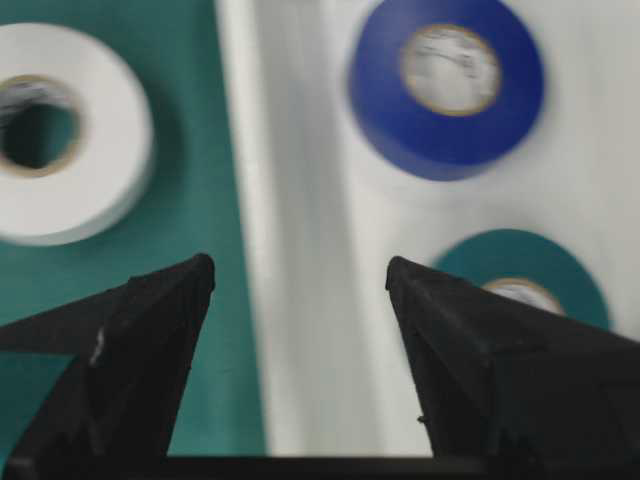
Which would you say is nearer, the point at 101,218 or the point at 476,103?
the point at 101,218

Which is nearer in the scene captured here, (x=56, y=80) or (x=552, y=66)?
(x=56, y=80)

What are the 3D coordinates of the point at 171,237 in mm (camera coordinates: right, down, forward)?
(-52, -4, 237)

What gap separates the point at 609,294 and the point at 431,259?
2.88 inches

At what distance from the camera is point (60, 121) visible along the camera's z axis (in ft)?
0.787

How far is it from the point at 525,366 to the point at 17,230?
179mm

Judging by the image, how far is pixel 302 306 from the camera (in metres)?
0.236

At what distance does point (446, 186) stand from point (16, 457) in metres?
0.204

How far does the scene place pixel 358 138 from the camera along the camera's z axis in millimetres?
254

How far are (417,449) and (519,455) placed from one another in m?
0.157

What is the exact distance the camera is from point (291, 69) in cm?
25.4

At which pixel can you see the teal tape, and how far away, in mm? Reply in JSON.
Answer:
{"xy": [525, 270], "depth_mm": 238}

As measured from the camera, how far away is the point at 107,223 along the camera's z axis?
0.756ft

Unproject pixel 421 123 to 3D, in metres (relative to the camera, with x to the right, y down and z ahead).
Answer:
(0.039, -0.046, 0.240)

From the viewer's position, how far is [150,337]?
4.34 inches

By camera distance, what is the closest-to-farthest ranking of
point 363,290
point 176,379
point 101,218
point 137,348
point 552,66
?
point 137,348, point 176,379, point 101,218, point 363,290, point 552,66

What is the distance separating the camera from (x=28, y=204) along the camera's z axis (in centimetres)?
21.4

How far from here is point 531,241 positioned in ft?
0.789
